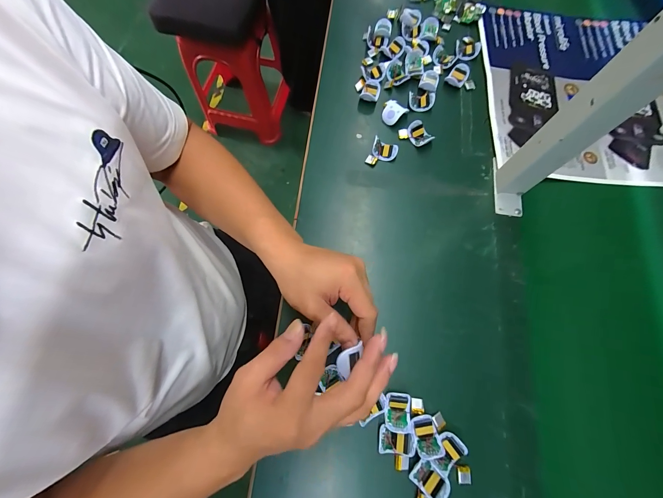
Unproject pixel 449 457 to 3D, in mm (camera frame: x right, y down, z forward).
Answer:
(139, 243, 330)

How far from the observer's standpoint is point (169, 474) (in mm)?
255

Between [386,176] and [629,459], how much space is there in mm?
491

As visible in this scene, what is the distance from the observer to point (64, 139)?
0.185m

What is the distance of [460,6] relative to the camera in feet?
1.791

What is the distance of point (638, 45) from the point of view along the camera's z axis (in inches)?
8.97

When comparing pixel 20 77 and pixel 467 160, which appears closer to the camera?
pixel 20 77

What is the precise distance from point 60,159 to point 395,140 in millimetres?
418

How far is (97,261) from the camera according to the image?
202mm

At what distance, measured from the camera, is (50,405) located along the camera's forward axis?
0.620 feet

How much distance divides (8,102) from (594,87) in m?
0.446

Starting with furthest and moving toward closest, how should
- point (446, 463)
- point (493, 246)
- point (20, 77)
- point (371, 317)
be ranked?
point (493, 246)
point (446, 463)
point (371, 317)
point (20, 77)

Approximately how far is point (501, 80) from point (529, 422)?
530mm

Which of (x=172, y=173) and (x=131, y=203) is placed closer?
(x=131, y=203)

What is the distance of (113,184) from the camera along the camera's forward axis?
21.3cm

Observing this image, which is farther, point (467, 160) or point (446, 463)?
point (467, 160)

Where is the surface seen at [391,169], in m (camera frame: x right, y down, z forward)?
(0.096, -0.127, 0.453)

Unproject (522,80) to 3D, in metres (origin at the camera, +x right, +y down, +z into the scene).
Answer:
(0.337, -0.296, 0.496)

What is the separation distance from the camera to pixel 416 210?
42.5 centimetres

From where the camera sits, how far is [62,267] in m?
0.181

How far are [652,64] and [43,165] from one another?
438 millimetres

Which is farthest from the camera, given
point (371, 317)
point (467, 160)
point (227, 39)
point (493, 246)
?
point (227, 39)

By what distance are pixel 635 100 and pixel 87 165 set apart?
1.466 feet
